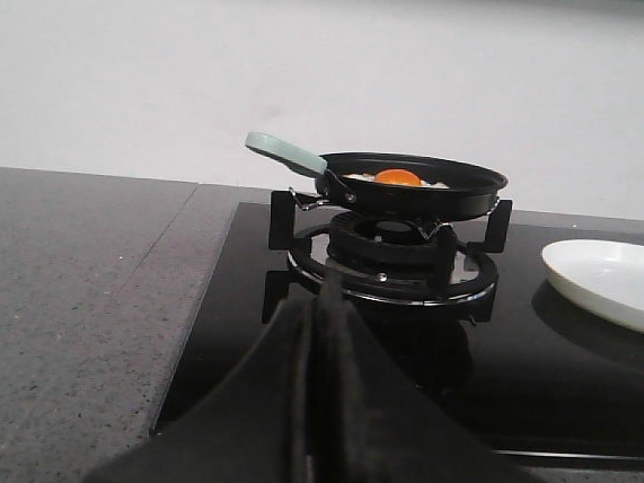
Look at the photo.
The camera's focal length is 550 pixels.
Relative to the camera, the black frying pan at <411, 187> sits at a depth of 38.9 centimetres.
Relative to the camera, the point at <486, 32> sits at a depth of 68.4 centimetres.
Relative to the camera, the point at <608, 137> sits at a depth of 73.7 centimetres.
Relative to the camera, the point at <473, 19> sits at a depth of 67.8 centimetres.
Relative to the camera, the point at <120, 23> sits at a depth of 65.6 centimetres.
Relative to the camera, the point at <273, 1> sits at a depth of 65.7 centimetres.
